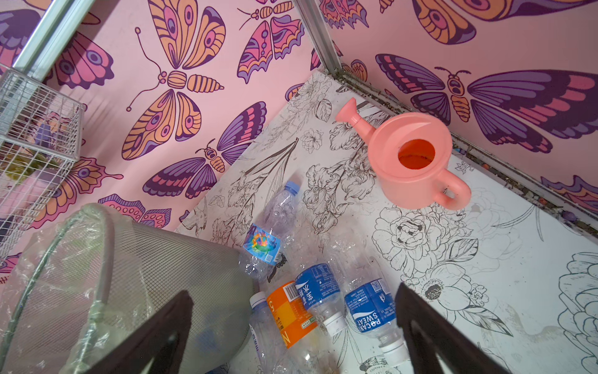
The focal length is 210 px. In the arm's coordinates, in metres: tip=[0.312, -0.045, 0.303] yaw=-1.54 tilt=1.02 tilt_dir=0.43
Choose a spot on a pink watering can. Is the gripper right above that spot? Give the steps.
Pink watering can: at (410, 144)
Spot straight below the gripper: (397, 295)
Error right in the image ≈ 0.062 m
Error up in the image ≈ 0.165 m
Image right, in the arm's axes = (cos(yaw), sin(yaw)) = (cos(-1.54), sin(-1.54)) = (0.031, -1.000)
Image up, in the arm's axes = (-sin(yaw), cos(yaw)) = (1.000, 0.031)
Move = error right × image right + error up × image up = 0.062 × (0.031, -1.000) + 0.165 × (1.000, 0.031) = (0.167, -0.057) m
Goal = tip + move = (0.312, -0.045) + (0.167, -0.057) = (0.479, -0.102) m
Length of the move = √(0.167² + (-0.057)²) = 0.176 m
Lined up (within 0.02 m)? 0.176 ≥ 0.02, so no
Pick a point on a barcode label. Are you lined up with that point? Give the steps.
Barcode label: at (289, 289)
Spot straight below the gripper: (397, 295)
Error right in the image ≈ -0.159 m
Error up in the image ≈ 0.006 m
Image right, in the arm's axes = (cos(yaw), sin(yaw)) = (cos(-1.54), sin(-1.54)) = (0.031, -1.000)
Image up, in the arm's axes = (-sin(yaw), cos(yaw)) = (1.000, 0.031)
Move = error right × image right + error up × image up = -0.159 × (0.031, -1.000) + 0.006 × (1.000, 0.031) = (0.001, 0.159) m
Goal = tip + move = (0.312, -0.045) + (0.001, 0.159) = (0.313, 0.114) m
Length of the move = √(0.001² + 0.159²) = 0.159 m
Lined up (within 0.02 m)? 0.159 ≥ 0.02, so no
